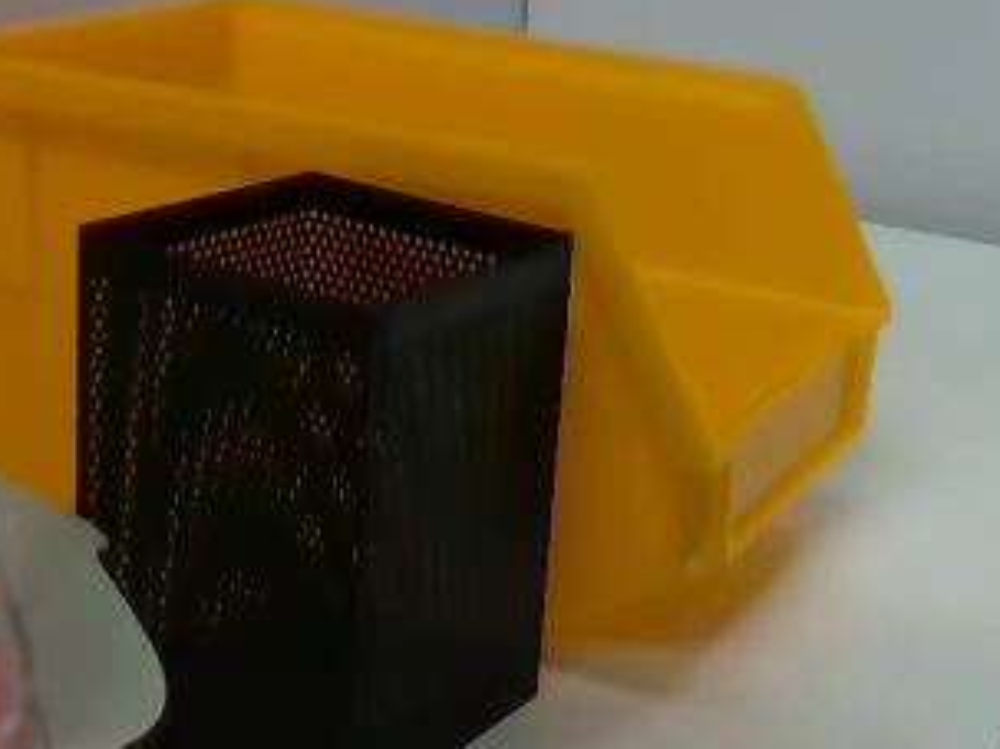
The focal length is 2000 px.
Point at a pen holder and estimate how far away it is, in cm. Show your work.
Pixel: (321, 354)
Opposite edges: (80, 483), (548, 518)
Apparent span = √((548 − 80)² + (518 − 483)²) = 469 px
Actual span ≈ 9.5 cm
Distance = focal length × actual span ÷ apparent span = 2000 × 9.5 ÷ 469 = 40.5 cm
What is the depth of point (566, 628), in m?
0.476
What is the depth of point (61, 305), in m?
0.501
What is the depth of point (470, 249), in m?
0.432
